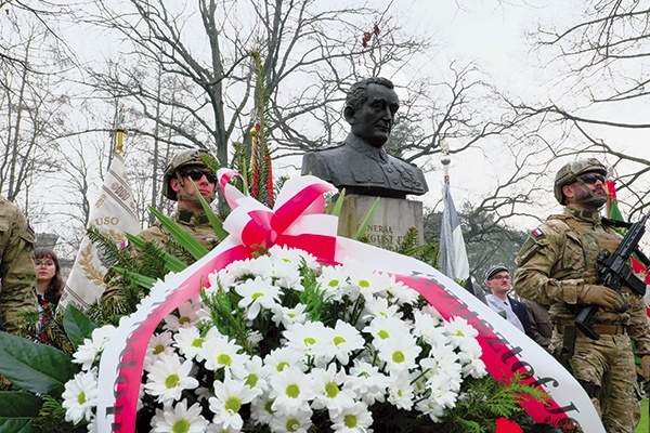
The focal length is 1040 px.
camera depth of the soldier wearing sunglasses at <186, 201>	4.9 m
the spot at <583, 279> depth from viewpoint	5.8 m
the spot at <217, 362> or the spot at <581, 244> farther away	the spot at <581, 244>
sensor-to-spot at <579, 221> distance	6.0 m
distance from the spot at <581, 244> to the soldier wearing sunglasses at <186, 201>	2.4 m
measured distance the spot at <583, 279> to the spot at <579, 221>	0.4 m
